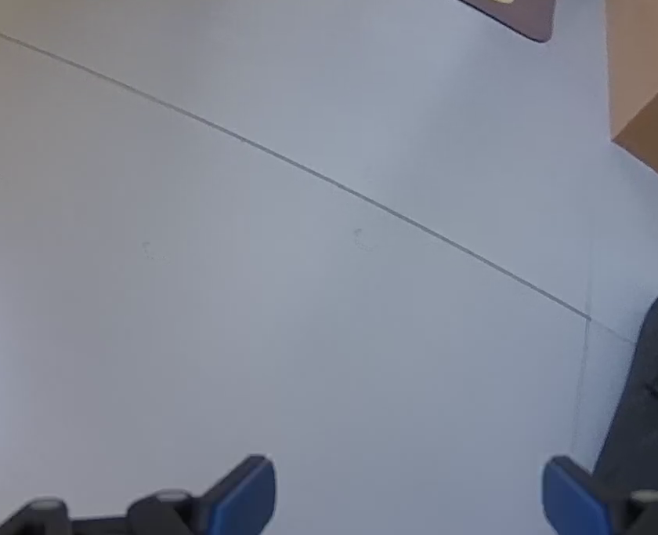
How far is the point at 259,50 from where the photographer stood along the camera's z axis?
1.331 ft

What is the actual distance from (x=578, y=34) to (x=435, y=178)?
38.4 centimetres

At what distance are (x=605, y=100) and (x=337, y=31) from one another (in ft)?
0.969

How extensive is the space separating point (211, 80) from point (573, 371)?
0.305m

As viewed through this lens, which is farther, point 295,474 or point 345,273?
point 345,273

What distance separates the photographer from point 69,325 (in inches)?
10.26

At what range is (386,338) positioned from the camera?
1.014 ft

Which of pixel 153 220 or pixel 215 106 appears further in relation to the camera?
pixel 215 106

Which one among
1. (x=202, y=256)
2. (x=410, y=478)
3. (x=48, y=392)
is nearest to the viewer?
(x=48, y=392)

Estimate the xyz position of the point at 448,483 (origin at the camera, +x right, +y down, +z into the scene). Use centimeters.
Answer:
(5.9, 10.9, 27.3)

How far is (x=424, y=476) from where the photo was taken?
0.272m

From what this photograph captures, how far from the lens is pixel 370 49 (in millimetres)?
448

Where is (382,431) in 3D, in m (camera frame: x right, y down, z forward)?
(0.026, 0.081, 0.279)

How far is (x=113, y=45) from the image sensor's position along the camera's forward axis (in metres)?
0.369

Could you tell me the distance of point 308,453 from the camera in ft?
0.862

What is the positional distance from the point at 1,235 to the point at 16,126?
80 millimetres

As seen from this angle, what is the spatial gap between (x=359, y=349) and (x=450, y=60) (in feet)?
0.979

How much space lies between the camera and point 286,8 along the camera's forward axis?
0.446 metres

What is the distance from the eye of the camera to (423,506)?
0.263m

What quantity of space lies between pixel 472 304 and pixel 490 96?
21.7cm

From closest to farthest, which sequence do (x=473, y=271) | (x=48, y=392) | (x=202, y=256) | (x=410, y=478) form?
(x=48, y=392) < (x=410, y=478) < (x=202, y=256) < (x=473, y=271)

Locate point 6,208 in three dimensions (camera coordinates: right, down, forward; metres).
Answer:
(-0.178, -0.036, 0.282)

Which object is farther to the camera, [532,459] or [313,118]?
[313,118]
